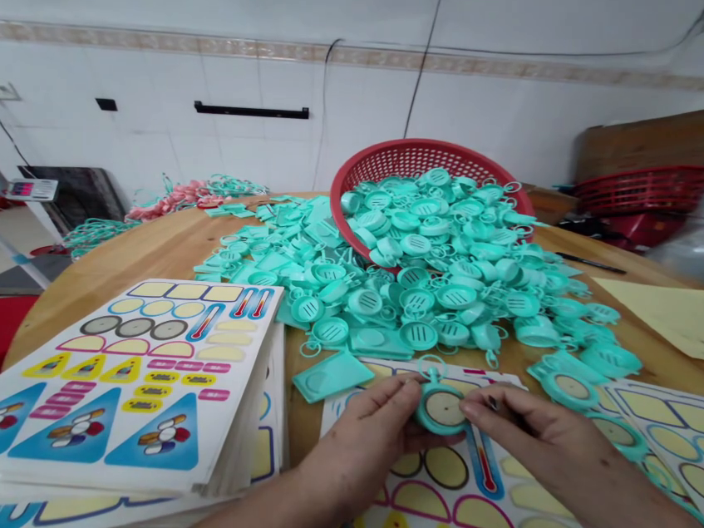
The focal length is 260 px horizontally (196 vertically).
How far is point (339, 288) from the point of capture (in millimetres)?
368

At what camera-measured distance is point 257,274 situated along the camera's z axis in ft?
1.402

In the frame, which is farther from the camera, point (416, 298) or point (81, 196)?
point (81, 196)

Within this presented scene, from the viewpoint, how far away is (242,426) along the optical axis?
21.2 centimetres

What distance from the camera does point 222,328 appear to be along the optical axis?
0.292 meters

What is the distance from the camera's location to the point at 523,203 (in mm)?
534

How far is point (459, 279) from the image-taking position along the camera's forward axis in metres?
0.391

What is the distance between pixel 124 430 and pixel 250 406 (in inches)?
3.66

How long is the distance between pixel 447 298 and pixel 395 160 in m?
0.409

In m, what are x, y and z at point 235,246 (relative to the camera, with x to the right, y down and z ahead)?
(-0.253, -0.049, 0.545)

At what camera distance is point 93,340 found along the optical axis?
25.1 cm

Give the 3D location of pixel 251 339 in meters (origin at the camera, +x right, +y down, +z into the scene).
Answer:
(-0.112, 0.111, 0.280)

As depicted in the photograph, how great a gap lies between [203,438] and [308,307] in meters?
0.215

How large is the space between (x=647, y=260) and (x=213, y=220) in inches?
47.98

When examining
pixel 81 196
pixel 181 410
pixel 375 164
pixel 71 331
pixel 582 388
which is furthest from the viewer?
pixel 81 196

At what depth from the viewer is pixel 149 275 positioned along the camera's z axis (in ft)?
1.472

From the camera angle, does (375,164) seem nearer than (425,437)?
No

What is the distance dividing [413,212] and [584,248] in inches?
24.94

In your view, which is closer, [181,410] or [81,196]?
[181,410]

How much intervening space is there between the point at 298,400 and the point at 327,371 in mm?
50

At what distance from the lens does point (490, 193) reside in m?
0.545

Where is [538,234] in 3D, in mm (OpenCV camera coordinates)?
(545, -116, 825)

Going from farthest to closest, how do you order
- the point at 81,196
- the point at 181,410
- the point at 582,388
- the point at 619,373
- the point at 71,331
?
the point at 81,196 > the point at 619,373 > the point at 582,388 > the point at 71,331 > the point at 181,410
